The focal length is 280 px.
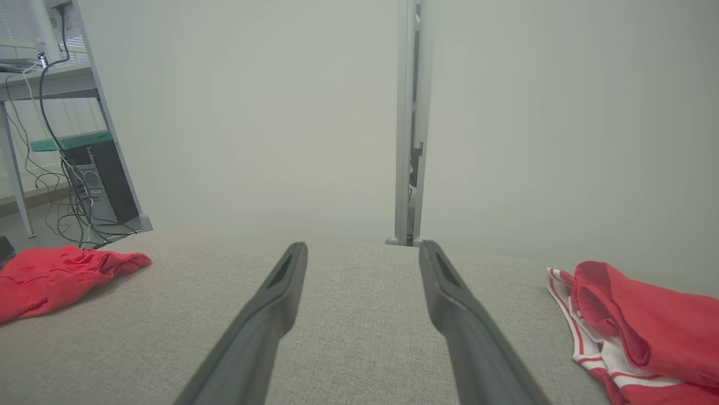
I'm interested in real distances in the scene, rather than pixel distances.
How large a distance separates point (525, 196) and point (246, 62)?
0.762m

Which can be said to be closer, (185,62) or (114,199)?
(185,62)

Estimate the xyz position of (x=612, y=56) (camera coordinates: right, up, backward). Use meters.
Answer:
(0.478, 0.277, -0.527)

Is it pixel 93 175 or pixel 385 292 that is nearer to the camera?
pixel 385 292

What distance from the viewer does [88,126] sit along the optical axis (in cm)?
224.0

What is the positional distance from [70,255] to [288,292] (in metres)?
0.463

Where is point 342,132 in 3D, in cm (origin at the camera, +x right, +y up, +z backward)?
(-4.3, 17.7, -72.5)

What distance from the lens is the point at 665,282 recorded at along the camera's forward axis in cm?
35.9

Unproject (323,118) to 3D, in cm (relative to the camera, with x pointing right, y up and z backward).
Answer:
(-9.3, 21.1, -72.7)

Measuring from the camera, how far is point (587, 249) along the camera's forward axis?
0.640 meters

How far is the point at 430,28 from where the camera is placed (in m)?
0.607

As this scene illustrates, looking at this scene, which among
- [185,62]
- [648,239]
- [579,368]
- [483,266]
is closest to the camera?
[579,368]

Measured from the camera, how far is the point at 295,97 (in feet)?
2.397

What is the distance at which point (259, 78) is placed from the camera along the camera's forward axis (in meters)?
0.742

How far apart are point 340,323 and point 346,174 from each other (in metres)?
0.519

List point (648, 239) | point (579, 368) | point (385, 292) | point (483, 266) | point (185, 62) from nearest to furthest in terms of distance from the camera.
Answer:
point (579, 368)
point (385, 292)
point (483, 266)
point (648, 239)
point (185, 62)

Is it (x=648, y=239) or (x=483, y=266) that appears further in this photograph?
(x=648, y=239)

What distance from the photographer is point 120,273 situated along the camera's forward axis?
37.7 cm

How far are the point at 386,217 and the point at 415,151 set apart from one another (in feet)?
0.625

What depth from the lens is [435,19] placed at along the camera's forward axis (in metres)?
0.598

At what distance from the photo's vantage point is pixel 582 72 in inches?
21.63

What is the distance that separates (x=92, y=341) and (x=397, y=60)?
69.1 centimetres

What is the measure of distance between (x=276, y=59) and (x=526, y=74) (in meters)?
0.568
